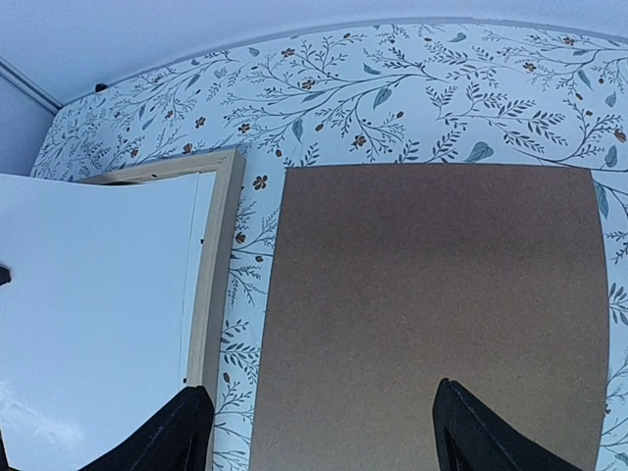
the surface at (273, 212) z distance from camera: 321 millimeters
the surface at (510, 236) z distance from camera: 248 millimeters
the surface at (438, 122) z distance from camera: 301 millimeters
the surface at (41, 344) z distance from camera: 295 millimeters
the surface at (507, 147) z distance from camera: 272 millimeters
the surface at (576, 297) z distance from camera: 214 millimeters
